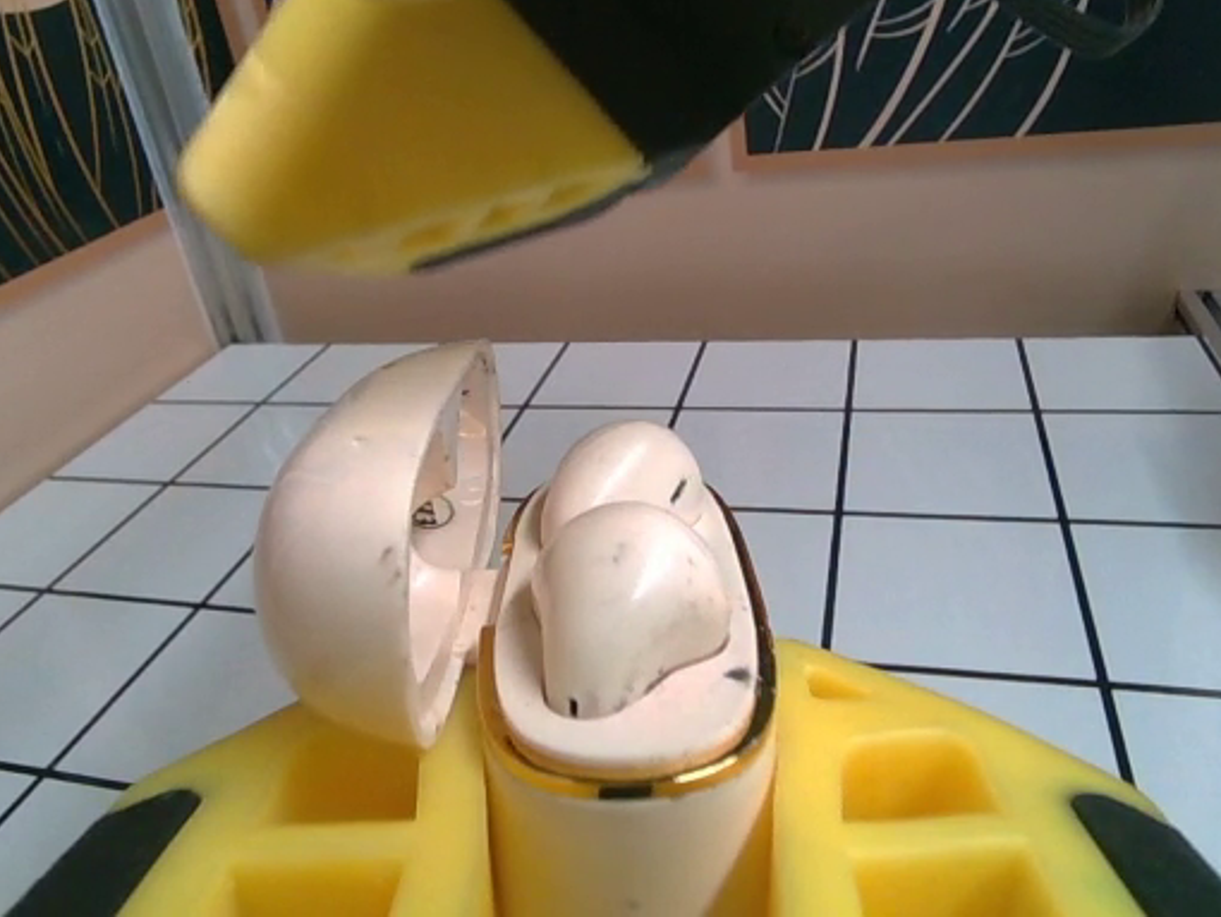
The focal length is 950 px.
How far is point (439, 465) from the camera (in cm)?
7.7
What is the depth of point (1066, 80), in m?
0.586
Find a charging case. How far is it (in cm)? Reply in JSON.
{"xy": [633, 858], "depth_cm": 6.0}
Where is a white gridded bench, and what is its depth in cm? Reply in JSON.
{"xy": [1183, 559], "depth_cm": 39.6}
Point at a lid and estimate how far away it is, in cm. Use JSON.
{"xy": [374, 535], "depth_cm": 6.1}
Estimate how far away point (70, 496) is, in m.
0.582
